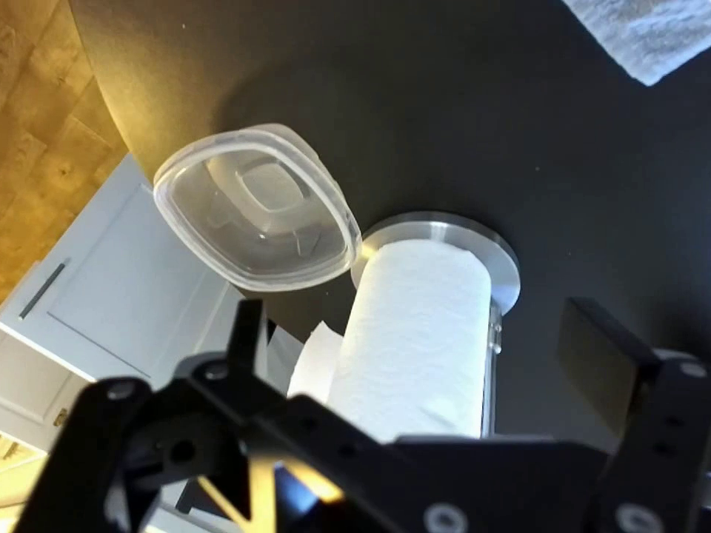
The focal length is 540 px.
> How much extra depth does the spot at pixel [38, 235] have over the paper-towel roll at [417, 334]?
1.491 m
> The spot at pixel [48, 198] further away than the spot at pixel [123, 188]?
Yes
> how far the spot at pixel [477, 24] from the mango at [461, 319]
I can't find the mango in this picture.
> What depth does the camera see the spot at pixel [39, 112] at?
1.481 m
